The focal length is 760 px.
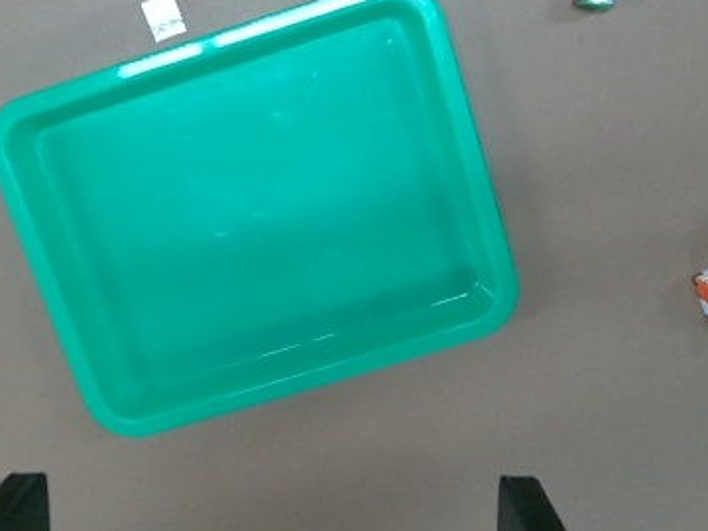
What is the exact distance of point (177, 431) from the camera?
609 millimetres

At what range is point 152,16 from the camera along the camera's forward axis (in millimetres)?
527

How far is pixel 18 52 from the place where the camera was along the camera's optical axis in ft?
1.737

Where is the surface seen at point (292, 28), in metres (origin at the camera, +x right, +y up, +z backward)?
(-0.043, 0.164, -0.515)

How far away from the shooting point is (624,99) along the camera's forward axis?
0.555 meters

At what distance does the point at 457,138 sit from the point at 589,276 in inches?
6.13

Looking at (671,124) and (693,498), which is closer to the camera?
(671,124)

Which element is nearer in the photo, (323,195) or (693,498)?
(323,195)

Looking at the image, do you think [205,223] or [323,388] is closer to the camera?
[205,223]

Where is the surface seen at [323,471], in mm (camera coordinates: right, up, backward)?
(-25, -163, -621)

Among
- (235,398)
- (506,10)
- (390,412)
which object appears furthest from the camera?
(390,412)

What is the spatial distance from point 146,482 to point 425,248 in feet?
0.958

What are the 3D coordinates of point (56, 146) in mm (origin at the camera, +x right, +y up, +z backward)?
(-220, 88, -548)

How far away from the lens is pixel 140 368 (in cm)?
59.4

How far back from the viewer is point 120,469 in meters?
0.616

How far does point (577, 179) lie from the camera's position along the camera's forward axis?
56.9 centimetres

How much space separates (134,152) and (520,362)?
0.334m

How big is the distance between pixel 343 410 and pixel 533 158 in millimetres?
243

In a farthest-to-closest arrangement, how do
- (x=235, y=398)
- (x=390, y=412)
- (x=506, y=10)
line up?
(x=390, y=412)
(x=235, y=398)
(x=506, y=10)

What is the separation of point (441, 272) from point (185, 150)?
0.212 m

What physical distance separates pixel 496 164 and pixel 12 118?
345 millimetres

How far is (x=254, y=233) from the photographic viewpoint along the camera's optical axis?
0.570m

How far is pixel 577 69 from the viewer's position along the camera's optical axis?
1.798ft
